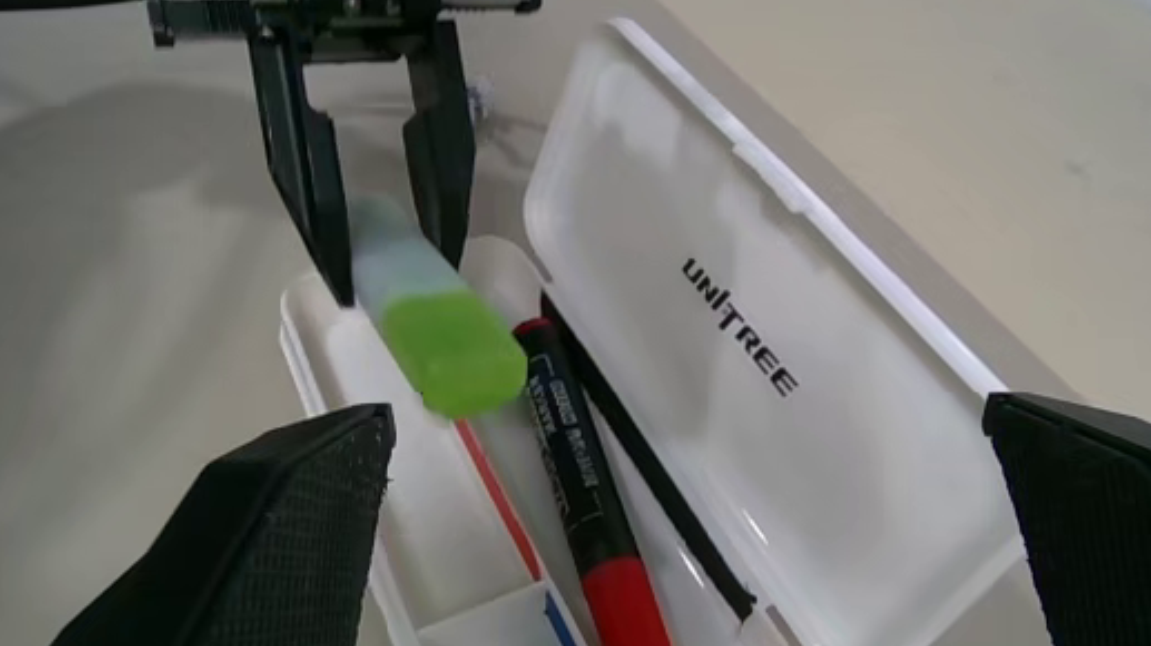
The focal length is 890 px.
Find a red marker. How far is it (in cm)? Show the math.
Pixel: (588, 506)
Endpoints: (561, 517), (618, 498)
Span in the image = √((618 − 561)² + (517 − 498)²) = 60 px
Actual span ≈ 1.7 cm
Depth = focal length × actual span / span in the image = 890 × 1.7 / 60 = 25.2 cm
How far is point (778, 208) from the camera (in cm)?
23.2
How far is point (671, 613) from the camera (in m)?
0.246
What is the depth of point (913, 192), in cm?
42.2
